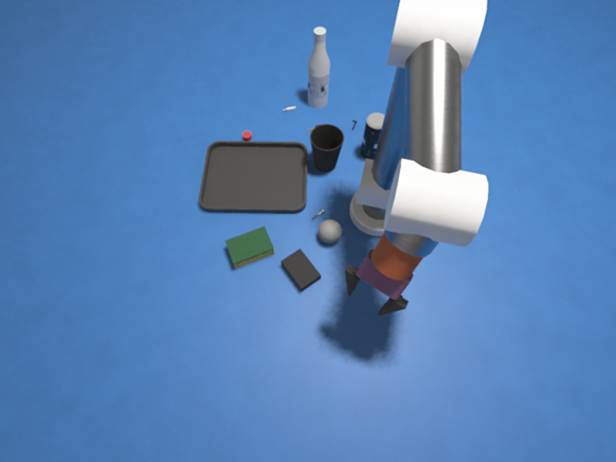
Prompt: i need the depth for the sponge at x=249, y=247
Response: 0.879 meters

Prompt: I wonder if the cup at x=326, y=141 is further away from the camera than the box at x=300, y=269.
Response: Yes

Prompt: the camera and the ball at x=329, y=231 less than 0.4 meters apart?
Response: No

Prompt: What's the camera depth reading for the spot at x=222, y=146?
Response: 1.054 meters

